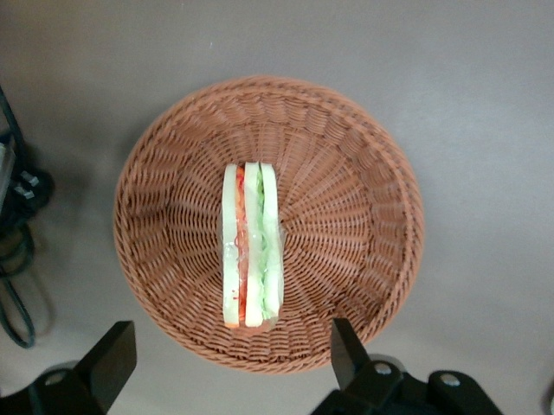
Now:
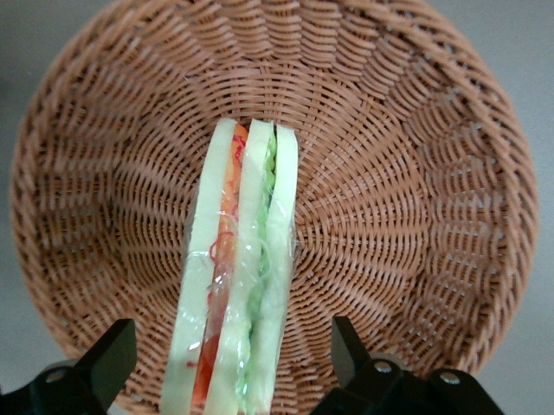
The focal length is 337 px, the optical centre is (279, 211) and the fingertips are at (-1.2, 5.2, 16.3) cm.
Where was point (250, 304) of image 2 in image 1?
[260, 265]
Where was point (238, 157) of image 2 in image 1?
[241, 187]
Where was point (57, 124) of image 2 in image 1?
[135, 186]
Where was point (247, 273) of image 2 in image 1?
[255, 250]
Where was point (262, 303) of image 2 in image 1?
[266, 264]
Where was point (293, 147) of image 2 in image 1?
[272, 175]
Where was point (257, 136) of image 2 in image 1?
[250, 172]
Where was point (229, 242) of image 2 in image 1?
[244, 235]
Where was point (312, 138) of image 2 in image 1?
[284, 166]
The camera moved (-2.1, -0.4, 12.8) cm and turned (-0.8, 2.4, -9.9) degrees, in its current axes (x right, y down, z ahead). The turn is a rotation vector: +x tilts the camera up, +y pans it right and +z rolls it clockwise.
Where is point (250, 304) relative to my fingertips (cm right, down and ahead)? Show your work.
In image 1: (260, 265)
Lens distortion: small
With the camera's turn undone = (260, 265) rotated by (0.8, -2.4, 9.9) degrees = (237, 255)
Parallax in y = 255 - 304 = -49 px
Pixels from centre = 255 - 211 = 44 px
Depth = (focal length * move down - pixels from centre * move ahead) / parallax = (337 * (-0.4) - 44 * 12.8) / (-49) = (-134.8 - 563.2) / (-49) = -698 / (-49) = 14.2 cm
Right of the camera = (x - centre x) * depth / focal length = (250 - 279) * 14.2 / 337 = -1.2 cm
Down from the camera = (y - centre y) * depth / focal length = (304 - 211) * 14.2 / 337 = 3.9 cm
Offset = (right, down, depth) - fingertips = (-1.2, 3.9, 14.2) - (-1.2, 5.2, 16.3) = (0.0, -1.3, -2.1) cm
If I closed now, would that point be between the fingertips? maybe
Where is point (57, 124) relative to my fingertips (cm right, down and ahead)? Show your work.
In image 1: (135, 186)
Lens distortion: small
With the camera's turn undone = (135, 186) rotated by (0.8, -2.4, 9.9) degrees = (125, 155)
Parallax in x = 125 - 57 = 68 px
Pixels from centre = 125 - 279 = -154 px
Depth = (focal length * move right - pixels from centre * move ahead) / parallax = (337 * (-2.1) - (-154) * 12.8) / 68 = (-707.7 - (-1971.2)) / 68 = 1263.5 / 68 = 18.6 cm
Right of the camera ≈ -12.4 cm
Down from the camera ≈ -4.9 cm
Offset = (right, down, depth) - fingertips = (-12.4, -4.9, 18.6) - (-1.2, 5.2, 16.3) = (-11.2, -10.1, 2.3) cm
If I closed now, would that point be between the fingertips? no
